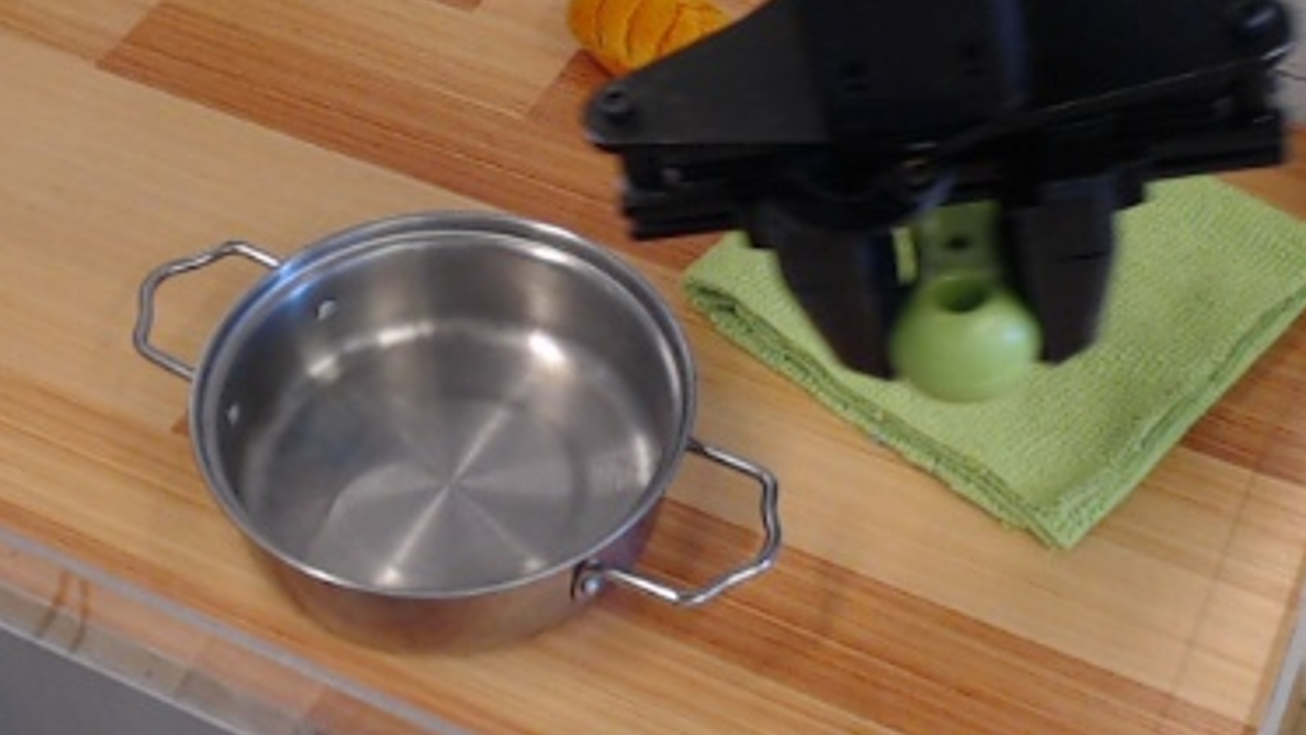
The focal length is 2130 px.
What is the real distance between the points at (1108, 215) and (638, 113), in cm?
7.2
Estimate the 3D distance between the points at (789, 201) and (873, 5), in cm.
4.6
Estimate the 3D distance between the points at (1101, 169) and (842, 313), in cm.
5.0
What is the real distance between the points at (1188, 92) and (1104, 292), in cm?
3.5
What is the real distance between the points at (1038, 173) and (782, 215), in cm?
3.9
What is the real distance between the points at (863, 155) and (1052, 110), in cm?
3.5
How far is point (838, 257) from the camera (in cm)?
32.8
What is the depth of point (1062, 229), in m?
0.32
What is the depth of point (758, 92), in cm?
31.7
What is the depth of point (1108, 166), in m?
0.31
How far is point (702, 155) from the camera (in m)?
0.34
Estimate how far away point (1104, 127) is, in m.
0.31
